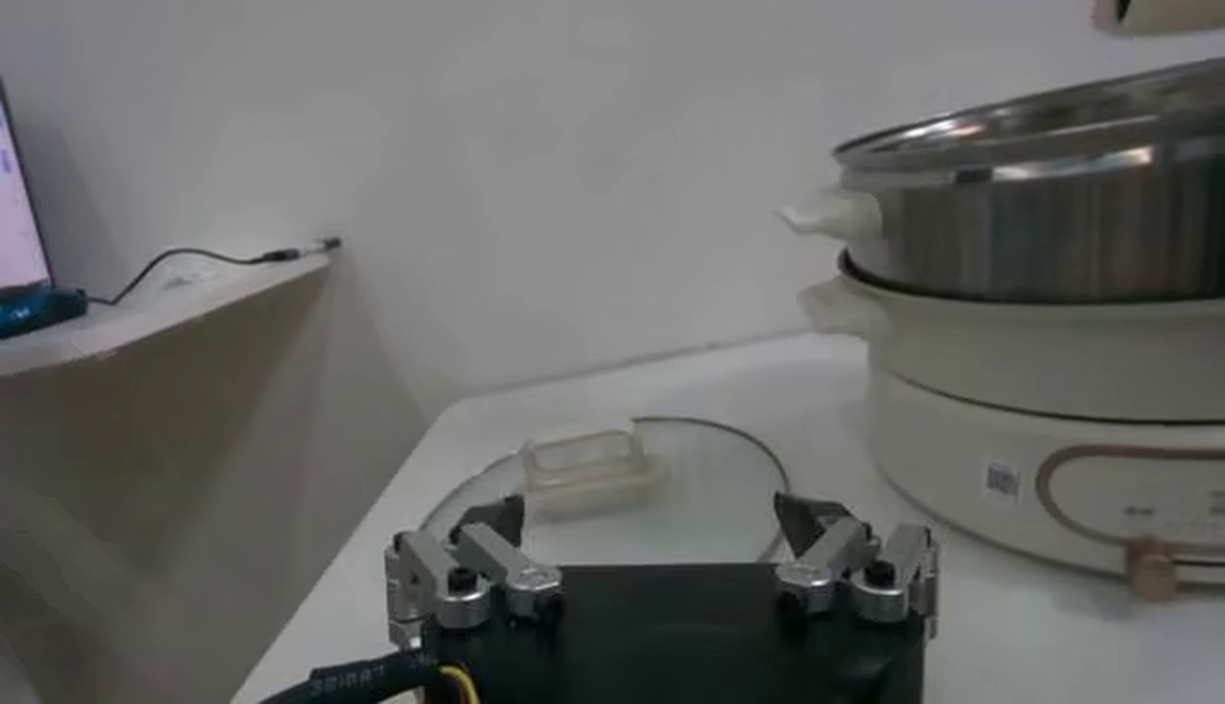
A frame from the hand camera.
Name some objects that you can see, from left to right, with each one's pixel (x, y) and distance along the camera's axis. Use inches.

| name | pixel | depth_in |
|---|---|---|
| laptop screen | [23, 263] | 27.5 |
| glass pot lid | [644, 490] | 19.1 |
| white electric cooker | [1034, 286] | 10.8 |
| stainless steel steamer pot | [1113, 190] | 9.6 |

